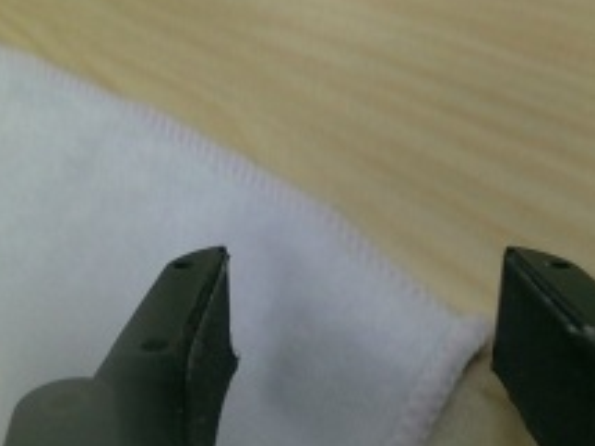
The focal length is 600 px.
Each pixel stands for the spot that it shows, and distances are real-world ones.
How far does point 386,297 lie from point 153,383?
0.067m

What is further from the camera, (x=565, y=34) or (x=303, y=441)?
(x=565, y=34)

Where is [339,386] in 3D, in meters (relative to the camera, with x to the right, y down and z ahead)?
(0.007, 0.027, 0.099)

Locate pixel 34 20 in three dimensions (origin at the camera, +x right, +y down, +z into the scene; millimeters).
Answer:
(-79, -61, 186)

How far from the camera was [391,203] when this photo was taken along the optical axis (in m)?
0.137

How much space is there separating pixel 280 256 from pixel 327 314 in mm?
18

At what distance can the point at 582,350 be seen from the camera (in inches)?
2.80

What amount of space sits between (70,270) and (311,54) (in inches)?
3.28

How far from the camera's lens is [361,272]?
0.424 ft

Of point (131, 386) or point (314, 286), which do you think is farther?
point (314, 286)

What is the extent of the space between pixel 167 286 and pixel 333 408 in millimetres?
34

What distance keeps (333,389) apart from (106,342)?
0.050 m

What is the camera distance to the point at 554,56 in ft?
0.503

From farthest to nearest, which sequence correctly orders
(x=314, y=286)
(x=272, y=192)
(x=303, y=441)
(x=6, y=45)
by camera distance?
1. (x=6, y=45)
2. (x=272, y=192)
3. (x=314, y=286)
4. (x=303, y=441)

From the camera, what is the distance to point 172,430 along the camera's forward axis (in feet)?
0.229

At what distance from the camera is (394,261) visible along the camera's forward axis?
0.425 ft

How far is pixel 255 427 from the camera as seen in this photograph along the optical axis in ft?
0.334

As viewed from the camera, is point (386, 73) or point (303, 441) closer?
point (303, 441)

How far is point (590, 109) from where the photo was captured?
144mm

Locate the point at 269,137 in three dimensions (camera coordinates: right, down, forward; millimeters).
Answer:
(-7, -21, 151)

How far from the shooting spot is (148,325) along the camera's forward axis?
0.076 meters

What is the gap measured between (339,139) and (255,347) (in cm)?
5.9

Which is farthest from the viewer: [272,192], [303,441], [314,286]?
[272,192]
